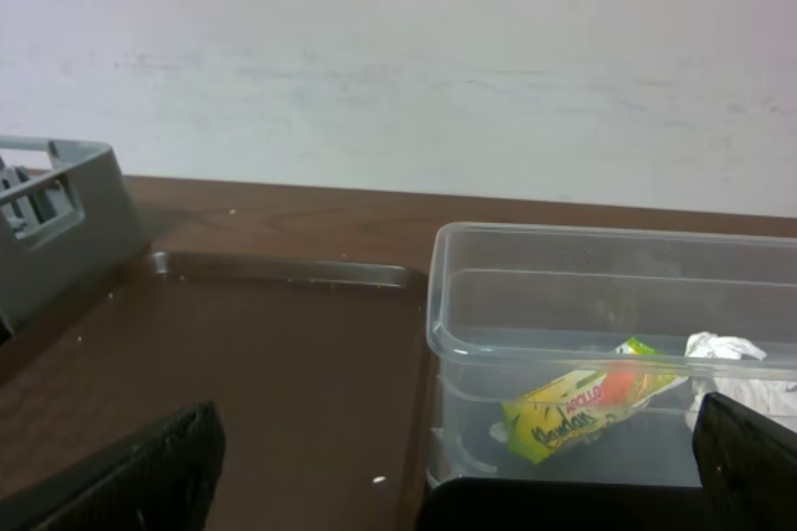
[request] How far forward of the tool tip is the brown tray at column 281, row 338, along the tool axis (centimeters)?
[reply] Approx. 23.6 cm.
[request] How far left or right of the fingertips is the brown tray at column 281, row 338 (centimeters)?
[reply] Left by 13.0 cm.
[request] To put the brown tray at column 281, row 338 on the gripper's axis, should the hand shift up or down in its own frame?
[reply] Down.
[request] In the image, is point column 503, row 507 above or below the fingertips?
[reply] Below.
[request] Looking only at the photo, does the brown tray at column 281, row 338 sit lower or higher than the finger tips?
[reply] Higher.
